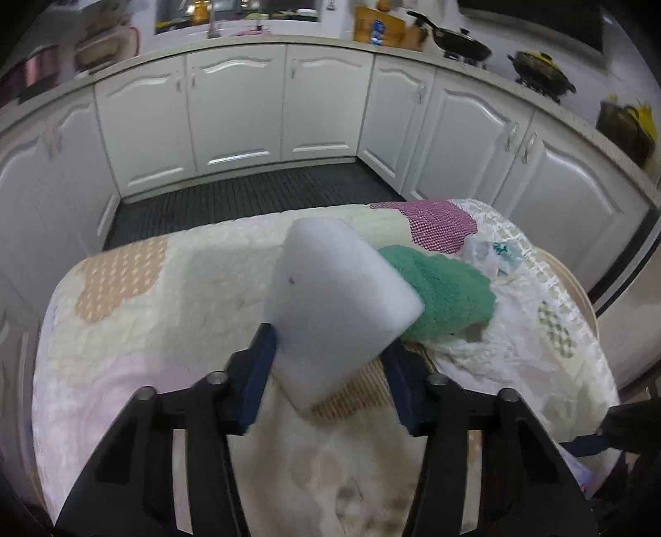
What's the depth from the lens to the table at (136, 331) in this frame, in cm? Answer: 14.3 centimetres.
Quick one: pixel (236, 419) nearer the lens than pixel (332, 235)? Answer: Yes.
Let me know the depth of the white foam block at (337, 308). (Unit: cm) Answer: 9.2 centimetres.
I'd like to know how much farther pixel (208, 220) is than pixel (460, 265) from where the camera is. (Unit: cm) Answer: 81.7 centimetres.
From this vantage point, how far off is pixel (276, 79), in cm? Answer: 91.2 centimetres.
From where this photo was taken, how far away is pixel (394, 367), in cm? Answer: 8.8 centimetres.
